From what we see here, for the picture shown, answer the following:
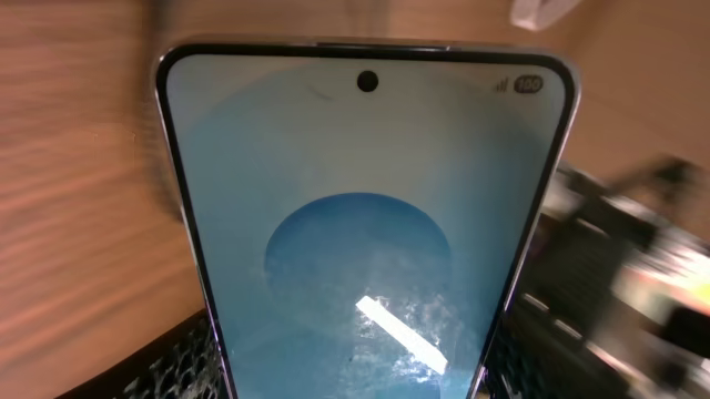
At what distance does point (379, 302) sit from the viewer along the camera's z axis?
80 mm

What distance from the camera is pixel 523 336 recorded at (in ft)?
0.251

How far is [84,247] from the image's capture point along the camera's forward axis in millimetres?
186

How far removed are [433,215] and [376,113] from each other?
2.3 centimetres

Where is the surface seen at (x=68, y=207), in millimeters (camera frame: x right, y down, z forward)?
(-133, 3, 165)

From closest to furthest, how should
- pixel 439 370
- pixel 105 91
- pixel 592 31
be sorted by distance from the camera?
pixel 439 370 < pixel 105 91 < pixel 592 31

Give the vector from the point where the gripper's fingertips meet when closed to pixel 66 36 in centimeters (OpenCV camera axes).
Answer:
(-10.0, -9.1, 2.8)

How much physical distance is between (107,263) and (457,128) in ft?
0.717

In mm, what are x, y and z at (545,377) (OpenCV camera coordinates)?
(35, 33, 65)

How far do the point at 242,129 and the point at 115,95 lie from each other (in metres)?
0.121

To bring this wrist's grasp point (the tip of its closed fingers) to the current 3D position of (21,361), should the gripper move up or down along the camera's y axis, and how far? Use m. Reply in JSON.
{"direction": "down", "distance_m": 0.059}

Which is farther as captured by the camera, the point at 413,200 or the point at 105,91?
the point at 105,91

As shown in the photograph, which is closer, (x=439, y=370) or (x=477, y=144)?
(x=477, y=144)

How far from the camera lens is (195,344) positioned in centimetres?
7.9

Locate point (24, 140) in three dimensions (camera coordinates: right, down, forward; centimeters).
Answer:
(-12.5, -2.3, 13.5)

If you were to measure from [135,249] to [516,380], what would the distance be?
8.43 inches

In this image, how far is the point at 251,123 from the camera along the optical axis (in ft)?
0.204

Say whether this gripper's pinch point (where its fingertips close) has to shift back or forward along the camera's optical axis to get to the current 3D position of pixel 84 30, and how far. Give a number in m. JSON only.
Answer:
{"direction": "forward", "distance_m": 0.031}

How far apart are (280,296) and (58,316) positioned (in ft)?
0.662

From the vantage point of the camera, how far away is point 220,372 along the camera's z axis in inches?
3.64

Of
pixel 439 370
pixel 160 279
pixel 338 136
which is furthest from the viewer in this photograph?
pixel 160 279

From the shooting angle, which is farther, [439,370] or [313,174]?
[439,370]

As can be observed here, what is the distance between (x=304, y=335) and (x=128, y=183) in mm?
145

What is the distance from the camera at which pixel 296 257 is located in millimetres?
75

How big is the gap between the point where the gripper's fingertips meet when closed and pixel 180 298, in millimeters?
234

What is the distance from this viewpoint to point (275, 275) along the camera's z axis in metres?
0.077

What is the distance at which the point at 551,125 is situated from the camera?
0.201 ft
